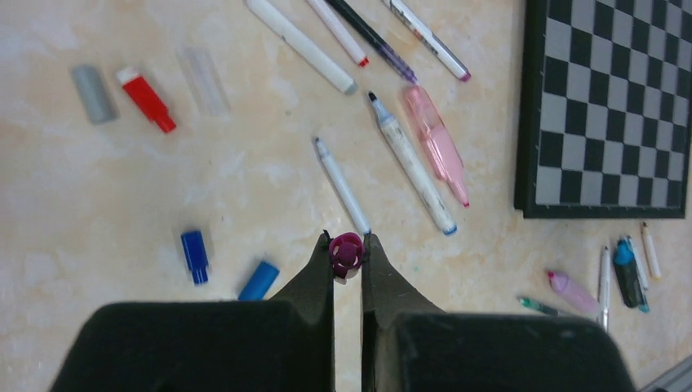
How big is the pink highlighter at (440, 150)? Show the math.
Real span ≈ 11.7 cm
Endpoints: (411, 87), (467, 206)
Apparent span = sqrt((467 - 411)^2 + (206 - 87)^2) = 132 px
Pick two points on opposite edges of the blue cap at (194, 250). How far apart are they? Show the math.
Real span ≈ 3.4 cm
Endpoints: (190, 232), (202, 283)
Apparent span = sqrt((202 - 190)^2 + (283 - 232)^2) = 52 px
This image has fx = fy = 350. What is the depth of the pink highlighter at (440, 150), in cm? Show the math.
Depth = focal length * real span / apparent span = 350 * 11.7 / 132 = 31.0 cm
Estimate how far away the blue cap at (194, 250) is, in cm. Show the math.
Depth = focal length * real span / apparent span = 350 * 3.4 / 52 = 22.9 cm
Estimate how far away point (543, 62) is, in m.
0.334
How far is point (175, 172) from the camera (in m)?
0.222
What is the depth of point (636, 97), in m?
0.405
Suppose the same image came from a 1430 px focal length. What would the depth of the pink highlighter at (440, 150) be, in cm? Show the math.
Depth = focal length * real span / apparent span = 1430 * 11.7 / 132 = 126.8 cm
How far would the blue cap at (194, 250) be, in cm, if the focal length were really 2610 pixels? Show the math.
Depth = focal length * real span / apparent span = 2610 * 3.4 / 52 = 170.7 cm
